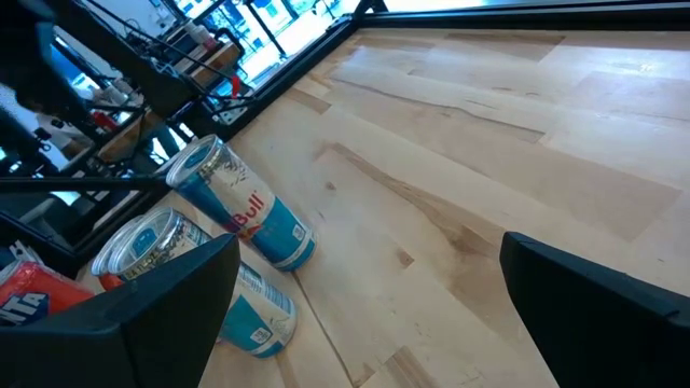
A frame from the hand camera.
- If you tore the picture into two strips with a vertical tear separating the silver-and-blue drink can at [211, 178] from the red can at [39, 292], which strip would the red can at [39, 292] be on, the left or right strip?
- Left.
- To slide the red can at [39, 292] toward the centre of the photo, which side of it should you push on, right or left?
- Left.
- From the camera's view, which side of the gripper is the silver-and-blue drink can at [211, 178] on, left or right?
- Left.
